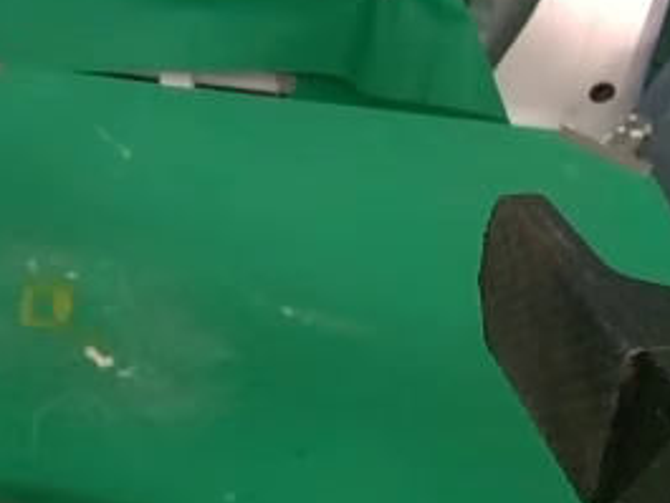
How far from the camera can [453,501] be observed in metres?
0.626

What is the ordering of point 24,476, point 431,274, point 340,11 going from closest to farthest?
1. point 24,476
2. point 431,274
3. point 340,11

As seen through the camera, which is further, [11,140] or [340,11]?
[340,11]

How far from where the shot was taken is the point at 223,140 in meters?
0.848

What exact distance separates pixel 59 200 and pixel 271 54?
682 millimetres

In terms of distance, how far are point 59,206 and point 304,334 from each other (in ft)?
0.629

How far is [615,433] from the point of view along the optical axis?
0.434 feet

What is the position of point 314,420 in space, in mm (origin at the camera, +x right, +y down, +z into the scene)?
(-15, 95, 647)

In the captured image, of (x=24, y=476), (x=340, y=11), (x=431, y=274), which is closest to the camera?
(x=24, y=476)

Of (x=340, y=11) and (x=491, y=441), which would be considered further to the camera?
(x=340, y=11)

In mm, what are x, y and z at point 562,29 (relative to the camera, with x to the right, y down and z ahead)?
(387, -399, 2080)

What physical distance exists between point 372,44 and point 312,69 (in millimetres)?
80

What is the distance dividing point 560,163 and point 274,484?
41.3 centimetres

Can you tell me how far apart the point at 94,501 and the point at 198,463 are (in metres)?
0.062

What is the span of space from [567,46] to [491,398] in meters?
1.505

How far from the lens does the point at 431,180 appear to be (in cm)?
86.2

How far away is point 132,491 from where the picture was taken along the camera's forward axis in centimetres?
58.0

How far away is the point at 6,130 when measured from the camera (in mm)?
804

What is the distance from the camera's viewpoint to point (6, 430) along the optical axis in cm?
58.9

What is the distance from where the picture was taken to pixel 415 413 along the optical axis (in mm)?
670

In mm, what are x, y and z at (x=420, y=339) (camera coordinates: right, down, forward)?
(48, 53, 719)

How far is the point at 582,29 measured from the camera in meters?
2.064
